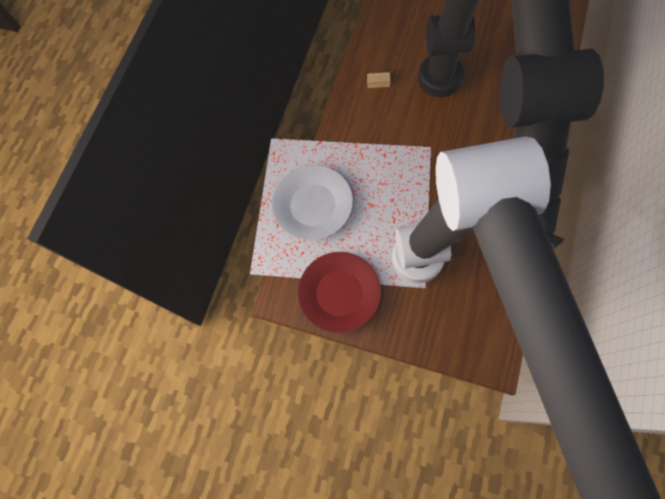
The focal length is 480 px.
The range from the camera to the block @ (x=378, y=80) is 110 cm.
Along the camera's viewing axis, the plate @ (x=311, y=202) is 103 cm out.
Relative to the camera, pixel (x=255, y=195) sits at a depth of 180 cm.
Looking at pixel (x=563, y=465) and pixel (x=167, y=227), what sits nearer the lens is pixel (x=167, y=227).
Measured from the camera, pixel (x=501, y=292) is 45 cm away.
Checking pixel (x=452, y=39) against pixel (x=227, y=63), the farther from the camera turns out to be pixel (x=227, y=63).
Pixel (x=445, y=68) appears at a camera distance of 103 cm.
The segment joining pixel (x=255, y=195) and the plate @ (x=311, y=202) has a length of 82 cm.
